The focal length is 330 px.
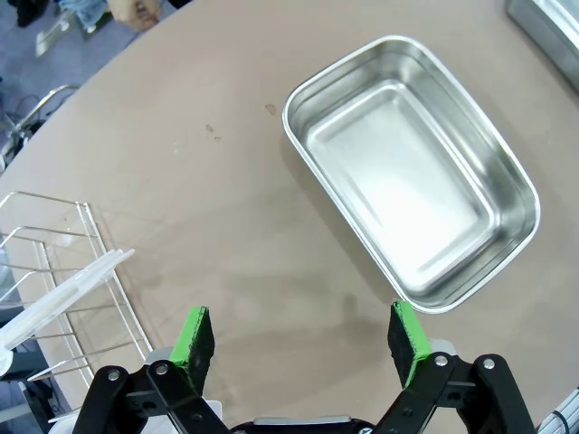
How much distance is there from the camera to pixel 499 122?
0.25m

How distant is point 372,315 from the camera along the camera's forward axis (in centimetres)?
24.7

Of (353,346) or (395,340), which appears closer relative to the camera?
(395,340)

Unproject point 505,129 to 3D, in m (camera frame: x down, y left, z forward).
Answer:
(-0.082, -0.198, 0.246)

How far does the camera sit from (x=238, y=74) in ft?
0.95

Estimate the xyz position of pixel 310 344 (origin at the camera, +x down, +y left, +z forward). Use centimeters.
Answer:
(10.1, -1.8, 25.2)

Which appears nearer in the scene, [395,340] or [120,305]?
[395,340]

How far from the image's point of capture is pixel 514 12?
0.797 ft

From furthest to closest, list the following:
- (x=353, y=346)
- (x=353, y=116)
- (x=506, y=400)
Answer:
(x=353, y=116) → (x=353, y=346) → (x=506, y=400)

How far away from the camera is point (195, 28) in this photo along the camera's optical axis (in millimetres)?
306

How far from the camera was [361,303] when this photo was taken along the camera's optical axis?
0.25 meters

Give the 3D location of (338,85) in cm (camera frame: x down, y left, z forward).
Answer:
(-10.7, -4.0, 24.6)

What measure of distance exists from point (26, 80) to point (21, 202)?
219.0cm

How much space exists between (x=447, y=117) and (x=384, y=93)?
6.0 cm

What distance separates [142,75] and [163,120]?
7.1cm

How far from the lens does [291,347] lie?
254mm

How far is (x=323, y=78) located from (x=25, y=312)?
0.24 meters

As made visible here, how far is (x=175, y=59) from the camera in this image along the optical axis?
0.999 feet

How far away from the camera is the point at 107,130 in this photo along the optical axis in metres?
0.31

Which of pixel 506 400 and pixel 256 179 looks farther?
pixel 256 179

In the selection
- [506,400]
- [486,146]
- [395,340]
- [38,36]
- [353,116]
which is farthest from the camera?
[38,36]

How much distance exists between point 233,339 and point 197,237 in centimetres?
9.3

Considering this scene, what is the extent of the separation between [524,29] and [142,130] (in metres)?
0.43
